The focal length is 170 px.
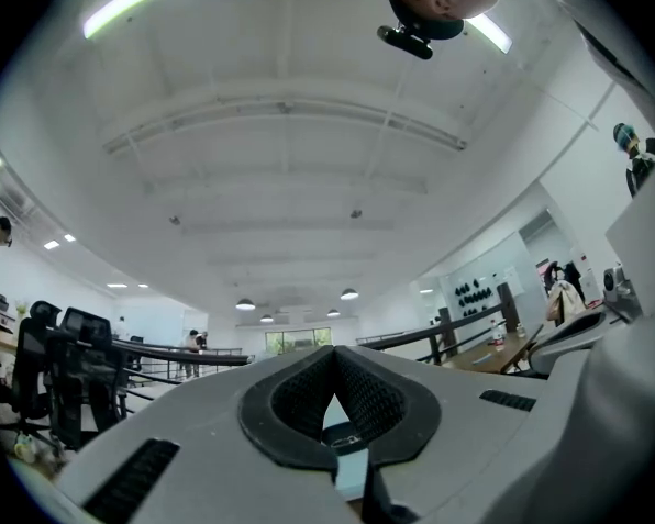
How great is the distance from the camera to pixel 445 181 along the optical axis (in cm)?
258.3

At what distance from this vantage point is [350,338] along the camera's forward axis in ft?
19.98

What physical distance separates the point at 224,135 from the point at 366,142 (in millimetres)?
1965

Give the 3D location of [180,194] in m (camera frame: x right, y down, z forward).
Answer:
(-2.585, -1.189, 2.250)

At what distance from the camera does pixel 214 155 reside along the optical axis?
189.3 centimetres

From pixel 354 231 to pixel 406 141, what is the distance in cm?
217.4

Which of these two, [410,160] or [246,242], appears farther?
[246,242]

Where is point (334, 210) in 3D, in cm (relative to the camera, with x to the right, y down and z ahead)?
(14.3, -104.3, 325.4)

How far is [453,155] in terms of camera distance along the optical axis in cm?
218.7

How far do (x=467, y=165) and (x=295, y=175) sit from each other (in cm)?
289.5

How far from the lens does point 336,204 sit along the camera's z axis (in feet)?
10.23

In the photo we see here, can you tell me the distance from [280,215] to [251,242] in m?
1.05

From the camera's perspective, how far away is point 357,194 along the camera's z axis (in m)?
2.94

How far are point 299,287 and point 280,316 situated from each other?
1.63 metres

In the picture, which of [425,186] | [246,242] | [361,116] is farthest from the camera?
[246,242]

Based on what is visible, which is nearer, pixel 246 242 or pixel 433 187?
pixel 433 187

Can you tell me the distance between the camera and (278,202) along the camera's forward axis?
289.5 centimetres

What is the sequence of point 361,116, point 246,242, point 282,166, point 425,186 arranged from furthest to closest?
point 246,242 > point 425,186 > point 282,166 > point 361,116

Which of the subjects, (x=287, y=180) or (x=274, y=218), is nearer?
(x=287, y=180)

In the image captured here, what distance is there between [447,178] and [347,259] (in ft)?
10.43

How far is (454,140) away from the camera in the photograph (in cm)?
188.0

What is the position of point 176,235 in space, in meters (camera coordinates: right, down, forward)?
(-3.416, -0.605, 2.974)

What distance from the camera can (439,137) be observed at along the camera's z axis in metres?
1.89
